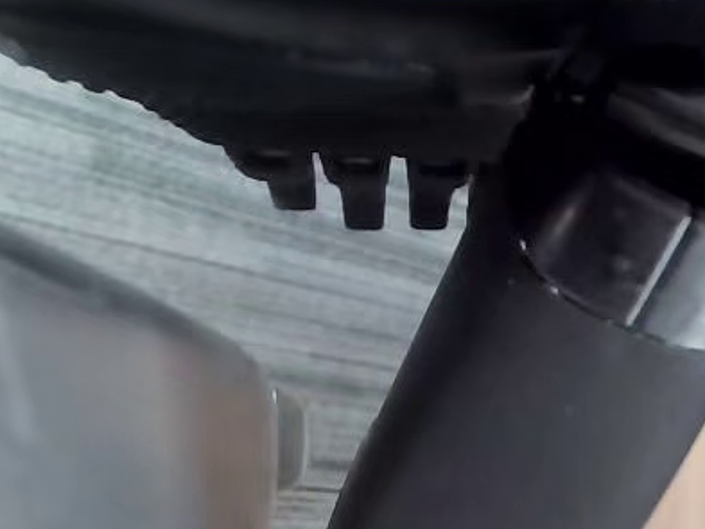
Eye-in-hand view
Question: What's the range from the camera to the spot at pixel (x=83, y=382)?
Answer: about 3.5 inches

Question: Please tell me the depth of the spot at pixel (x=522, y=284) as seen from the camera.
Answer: about 2.0 inches

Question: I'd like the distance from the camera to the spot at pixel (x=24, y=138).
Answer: about 19.4 inches

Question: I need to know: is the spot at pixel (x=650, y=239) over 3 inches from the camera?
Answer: no

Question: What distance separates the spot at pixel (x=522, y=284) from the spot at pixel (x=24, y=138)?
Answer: about 20.9 inches

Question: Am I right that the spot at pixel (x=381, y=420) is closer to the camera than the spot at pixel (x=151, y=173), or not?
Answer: yes

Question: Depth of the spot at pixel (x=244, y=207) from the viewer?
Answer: about 21.0 inches

